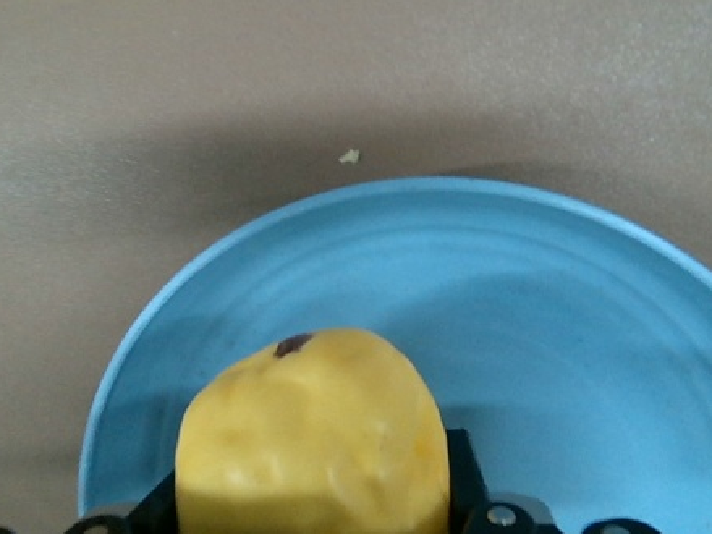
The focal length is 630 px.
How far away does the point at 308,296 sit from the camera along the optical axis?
171mm

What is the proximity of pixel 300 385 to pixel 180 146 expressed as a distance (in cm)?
8.7

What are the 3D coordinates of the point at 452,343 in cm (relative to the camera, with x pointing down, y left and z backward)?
(2.1, -2.6, -17.0)

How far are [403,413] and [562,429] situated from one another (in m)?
0.064

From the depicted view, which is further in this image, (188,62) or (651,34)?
(188,62)

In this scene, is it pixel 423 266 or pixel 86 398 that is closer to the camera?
pixel 423 266

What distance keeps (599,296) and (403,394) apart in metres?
0.061

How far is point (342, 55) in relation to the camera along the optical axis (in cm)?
16.3

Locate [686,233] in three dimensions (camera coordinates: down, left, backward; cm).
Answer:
(-0.8, -8.4, -15.6)

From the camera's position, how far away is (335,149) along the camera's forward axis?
0.553 feet

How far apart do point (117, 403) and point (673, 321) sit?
0.144 metres

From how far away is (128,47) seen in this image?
0.569 ft

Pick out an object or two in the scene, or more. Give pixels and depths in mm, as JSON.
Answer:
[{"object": "yellow potato", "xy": [316, 440], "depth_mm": 119}, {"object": "light-blue plate", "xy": [631, 360], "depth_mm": 159}]

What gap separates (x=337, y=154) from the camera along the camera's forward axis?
0.169 meters

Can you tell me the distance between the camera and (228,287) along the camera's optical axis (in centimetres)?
16.6

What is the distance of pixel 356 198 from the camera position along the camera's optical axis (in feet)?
0.486

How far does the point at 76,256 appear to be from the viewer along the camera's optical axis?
190mm

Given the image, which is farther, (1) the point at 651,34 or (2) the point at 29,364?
(2) the point at 29,364
